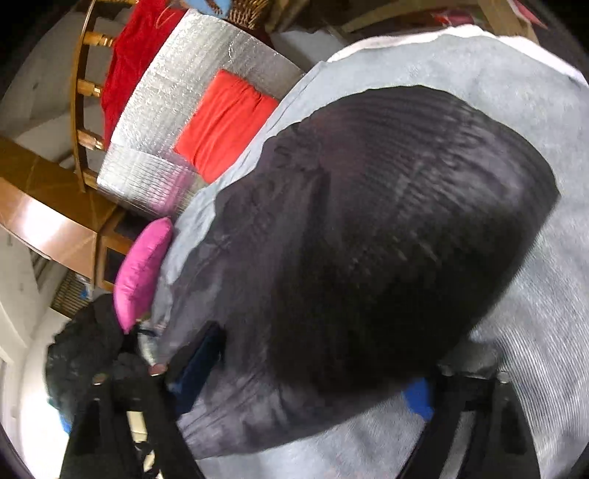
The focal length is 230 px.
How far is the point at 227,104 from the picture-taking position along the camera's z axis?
636 mm

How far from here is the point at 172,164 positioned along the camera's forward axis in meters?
0.852

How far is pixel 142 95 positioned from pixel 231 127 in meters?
0.479

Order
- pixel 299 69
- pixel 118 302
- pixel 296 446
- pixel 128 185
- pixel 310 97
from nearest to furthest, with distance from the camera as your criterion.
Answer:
pixel 296 446
pixel 310 97
pixel 118 302
pixel 299 69
pixel 128 185

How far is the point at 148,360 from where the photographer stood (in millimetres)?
638

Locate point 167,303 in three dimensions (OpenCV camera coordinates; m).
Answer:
(-0.441, 0.148, 0.664)

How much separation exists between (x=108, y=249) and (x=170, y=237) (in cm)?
54.6

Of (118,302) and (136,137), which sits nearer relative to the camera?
(118,302)

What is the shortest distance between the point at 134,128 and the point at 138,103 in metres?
0.117

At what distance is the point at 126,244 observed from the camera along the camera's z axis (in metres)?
0.849

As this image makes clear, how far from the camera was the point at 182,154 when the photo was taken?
79.1 centimetres

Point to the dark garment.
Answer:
[368,239]

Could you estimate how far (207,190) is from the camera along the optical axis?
0.641 meters

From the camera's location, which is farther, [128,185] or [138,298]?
[128,185]

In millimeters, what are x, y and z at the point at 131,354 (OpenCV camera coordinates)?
(-606, 346, 604)

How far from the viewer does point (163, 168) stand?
2.786 ft

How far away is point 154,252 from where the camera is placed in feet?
1.917

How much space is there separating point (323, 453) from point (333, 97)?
1.249 ft
